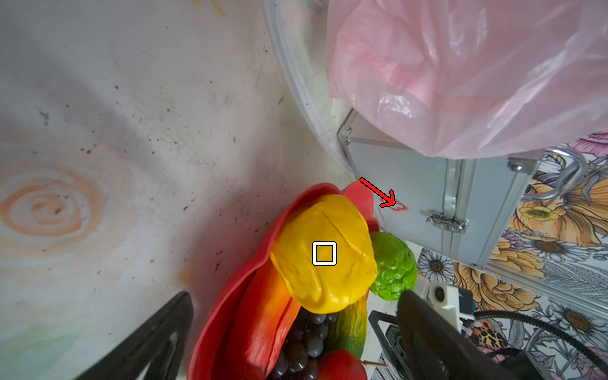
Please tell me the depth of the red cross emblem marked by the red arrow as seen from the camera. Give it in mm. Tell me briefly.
293 millimeters or so.
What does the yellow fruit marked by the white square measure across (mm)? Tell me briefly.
It's about 66 millimeters across.
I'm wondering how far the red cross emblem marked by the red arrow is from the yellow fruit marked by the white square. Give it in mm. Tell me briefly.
Around 201 millimeters, point to point.
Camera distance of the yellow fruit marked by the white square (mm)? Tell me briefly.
It's about 129 millimeters away.
